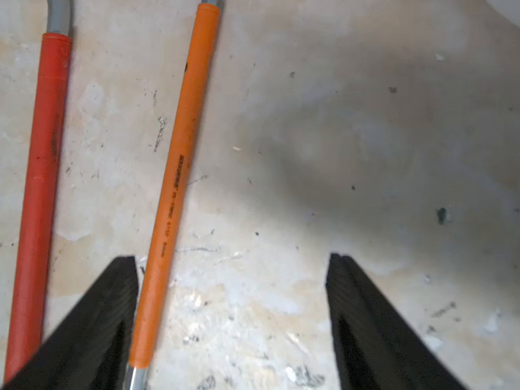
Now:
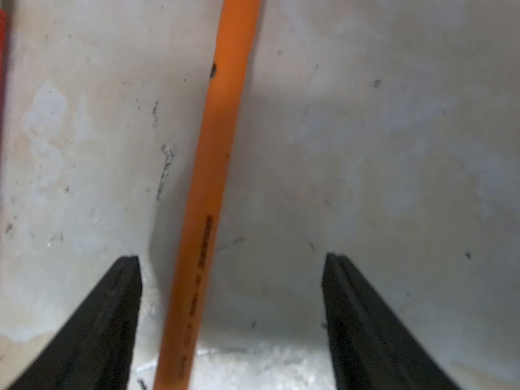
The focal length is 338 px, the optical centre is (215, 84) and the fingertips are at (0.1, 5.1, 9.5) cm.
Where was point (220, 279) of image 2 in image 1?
[192, 202]
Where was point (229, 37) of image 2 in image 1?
[196, 48]
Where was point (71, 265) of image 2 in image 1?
[103, 192]
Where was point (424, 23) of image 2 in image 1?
[323, 34]
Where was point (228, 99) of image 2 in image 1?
[195, 87]
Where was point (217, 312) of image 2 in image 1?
[190, 223]
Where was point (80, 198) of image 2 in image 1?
[110, 150]
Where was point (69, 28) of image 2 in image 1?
[106, 46]
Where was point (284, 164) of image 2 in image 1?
[233, 128]
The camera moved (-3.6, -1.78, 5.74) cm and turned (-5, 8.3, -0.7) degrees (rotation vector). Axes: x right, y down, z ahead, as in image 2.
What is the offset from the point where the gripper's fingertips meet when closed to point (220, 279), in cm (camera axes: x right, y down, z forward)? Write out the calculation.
In image 1: (192, 202)
Lens distortion: small
With the camera's turn undone = (192, 202) rotated by (5, -8.3, 0.7) degrees = (142, 171)
Shift in y = 171 - 279 = -108 px
Pixels from centre = 171 - 84 = 87 px
Depth = (focal length * move down - pixels from centre * move ahead) / shift = (338 * (-1.78) - 87 * 5.74) / (-108) = (-601.64 - 499.38) / (-108) = -1101.02 / (-108) = 10.2 cm
Right of the camera ≈ 0.1 cm
Down from the camera ≈ 5.5 cm
Offset = (right, down, depth) - fingertips = (0.1, 5.5, 10.2) - (0.1, 5.1, 9.5) = (0.0, 0.4, 0.7) cm
Is that point where the fingertips would close? yes
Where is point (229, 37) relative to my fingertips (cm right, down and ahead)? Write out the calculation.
In image 1: (196, 48)
Lens distortion: small
With the camera's turn undone = (196, 48) rotated by (5, -8.3, 0.7) degrees = (146, 16)
Shift in x = 146 - 229 = -83 px
Pixels from centre = 146 - 215 = -69 px
Depth = (focal length * move right - pixels from centre * move ahead) / shift = (338 * (-3.6) - (-69) * 5.74) / (-83) = (-1216.8 - (-396.06)) / (-83) = -820.74 / (-83) = 9.9 cm
Right of the camera = (x - centre x) * depth / focal length = (229 - 215) * 9.9 / 338 = 0.4 cm
Down from the camera = (y - centre y) * depth / focal length = (37 - 84) * 9.9 / 338 = -1.4 cm
Offset = (right, down, depth) - fingertips = (0.4, -1.4, 9.9) - (0.1, 5.1, 9.5) = (0.3, -6.5, 0.4) cm
Is that point where the fingertips would close? no
